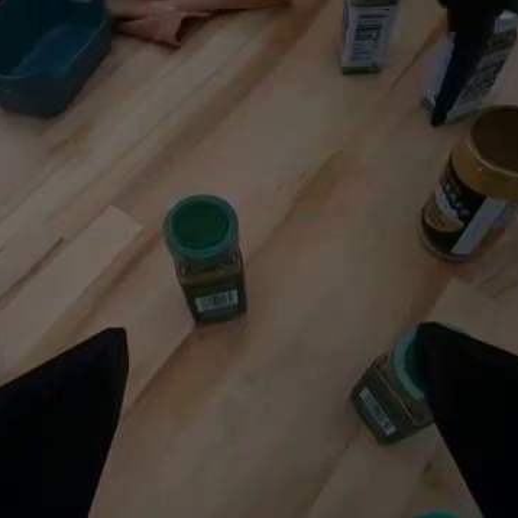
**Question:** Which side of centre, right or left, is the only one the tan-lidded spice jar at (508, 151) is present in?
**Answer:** right

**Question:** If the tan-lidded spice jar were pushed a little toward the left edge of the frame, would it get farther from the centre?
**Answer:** no

